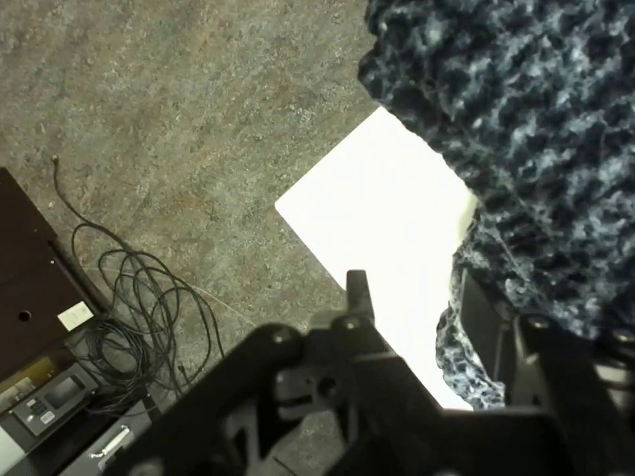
the table at <387, 205>-to-point <88, 433> depth gap: 1.458 m
deeper of point <458, 201> and point <126, 246>: Point <126, 246>
sensor-to-point <398, 199> distance: 0.308 m
camera-to-point <399, 221> distance: 0.313 m
true distance the table at <387, 205> to point <231, 147>: 1.088 m
point <231, 147> depth: 1.337 m
estimated depth of point <82, 48>: 1.406 m
